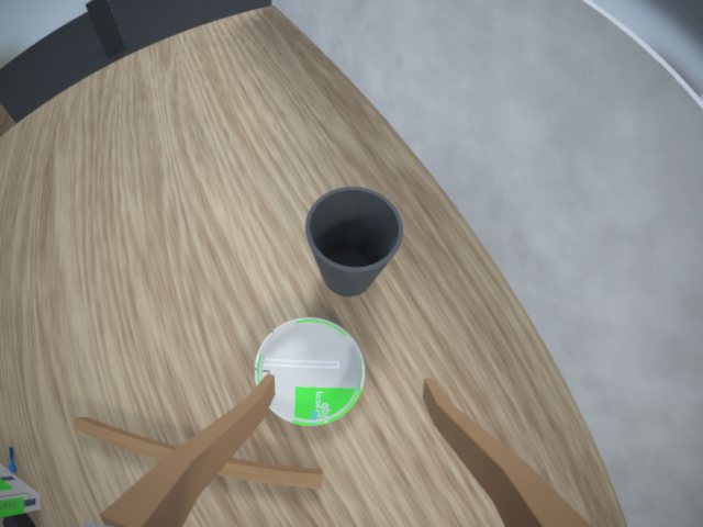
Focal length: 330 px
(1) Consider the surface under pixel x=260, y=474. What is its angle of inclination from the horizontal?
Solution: 1°
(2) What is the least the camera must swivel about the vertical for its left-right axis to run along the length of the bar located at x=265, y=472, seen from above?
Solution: 3°
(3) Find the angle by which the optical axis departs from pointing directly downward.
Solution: 24°
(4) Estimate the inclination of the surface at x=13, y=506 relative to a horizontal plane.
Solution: 90°
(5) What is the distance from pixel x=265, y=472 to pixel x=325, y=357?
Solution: 10 centimeters
